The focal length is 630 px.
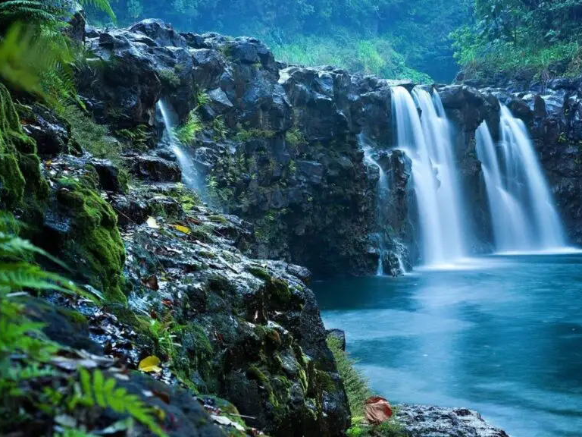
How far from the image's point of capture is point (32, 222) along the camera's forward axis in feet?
9.76

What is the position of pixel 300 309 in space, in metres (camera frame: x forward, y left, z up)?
(4.86, -0.07, -0.71)

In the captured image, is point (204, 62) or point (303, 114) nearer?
point (204, 62)

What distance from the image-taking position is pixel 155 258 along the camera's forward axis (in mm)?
3916

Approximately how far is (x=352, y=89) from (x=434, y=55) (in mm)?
30508

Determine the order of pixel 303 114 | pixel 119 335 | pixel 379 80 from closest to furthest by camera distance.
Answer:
pixel 119 335 < pixel 303 114 < pixel 379 80

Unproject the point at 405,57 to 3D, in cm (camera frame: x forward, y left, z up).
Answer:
(4871, -889, 1256)

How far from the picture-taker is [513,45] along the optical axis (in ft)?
94.1

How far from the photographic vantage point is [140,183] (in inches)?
255

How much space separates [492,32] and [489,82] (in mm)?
3119

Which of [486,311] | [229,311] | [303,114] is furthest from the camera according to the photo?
[303,114]

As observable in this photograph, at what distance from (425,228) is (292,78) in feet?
24.9

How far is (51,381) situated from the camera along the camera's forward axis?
1276 mm

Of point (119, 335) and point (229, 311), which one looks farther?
point (229, 311)

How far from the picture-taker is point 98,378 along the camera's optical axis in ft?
3.78

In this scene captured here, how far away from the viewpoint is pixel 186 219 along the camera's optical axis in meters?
5.57

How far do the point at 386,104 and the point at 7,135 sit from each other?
19978 mm

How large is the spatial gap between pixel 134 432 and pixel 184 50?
14.3 metres

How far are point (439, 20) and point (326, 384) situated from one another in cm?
4908

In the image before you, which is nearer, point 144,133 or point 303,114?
point 144,133

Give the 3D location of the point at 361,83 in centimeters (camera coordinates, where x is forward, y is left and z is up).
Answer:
(2253, -252, 486)

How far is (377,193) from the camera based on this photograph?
20737 mm

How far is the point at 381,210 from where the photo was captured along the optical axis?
822 inches
